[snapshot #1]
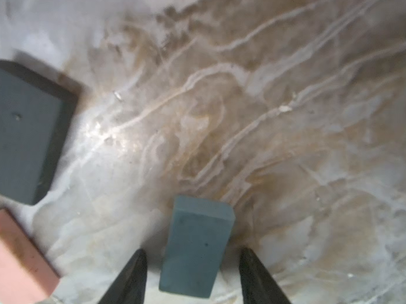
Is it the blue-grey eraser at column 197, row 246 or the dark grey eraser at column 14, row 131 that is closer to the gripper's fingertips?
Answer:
blue-grey eraser
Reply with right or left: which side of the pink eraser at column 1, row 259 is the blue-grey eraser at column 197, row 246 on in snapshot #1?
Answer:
right
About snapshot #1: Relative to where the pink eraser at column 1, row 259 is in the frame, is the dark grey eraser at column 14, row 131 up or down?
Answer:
up
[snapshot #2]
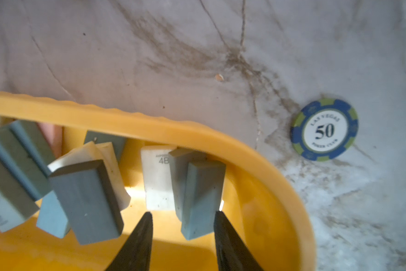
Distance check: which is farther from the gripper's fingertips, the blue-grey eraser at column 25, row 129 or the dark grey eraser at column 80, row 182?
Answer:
blue-grey eraser
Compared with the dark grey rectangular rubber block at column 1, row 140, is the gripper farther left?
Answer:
no
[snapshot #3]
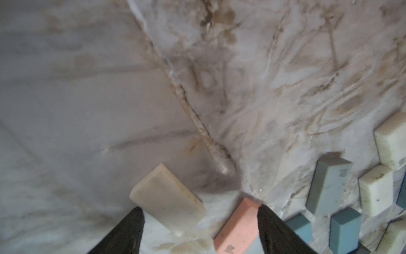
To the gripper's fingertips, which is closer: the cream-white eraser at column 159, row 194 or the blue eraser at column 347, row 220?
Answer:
cream-white eraser
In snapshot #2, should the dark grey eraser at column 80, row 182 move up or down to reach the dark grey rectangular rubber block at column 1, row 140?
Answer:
up
